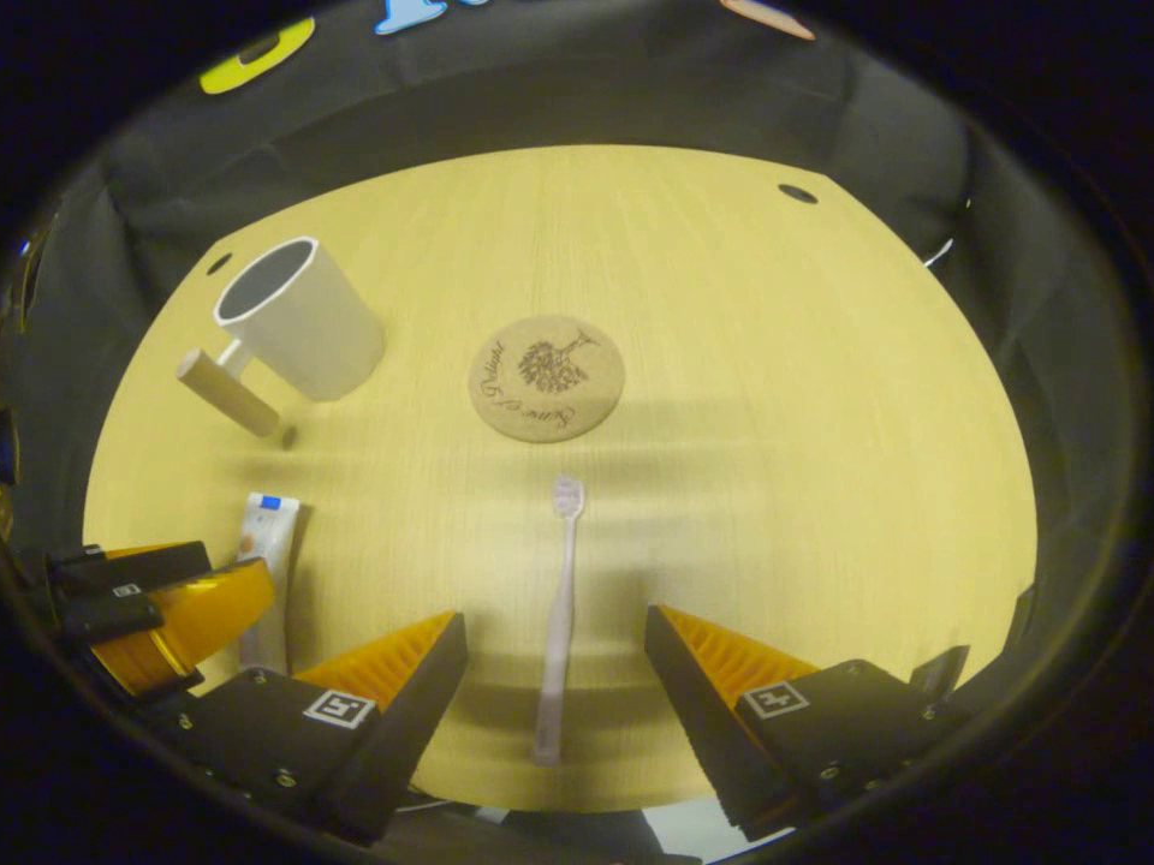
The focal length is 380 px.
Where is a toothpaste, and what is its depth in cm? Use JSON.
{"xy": [271, 512], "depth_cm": 19.8}
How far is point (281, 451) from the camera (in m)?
0.232
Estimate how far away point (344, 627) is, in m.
0.181
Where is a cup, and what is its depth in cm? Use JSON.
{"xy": [292, 314], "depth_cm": 16.0}
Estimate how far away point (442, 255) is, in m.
0.300
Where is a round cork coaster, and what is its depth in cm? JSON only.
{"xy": [548, 374], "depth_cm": 23.5}
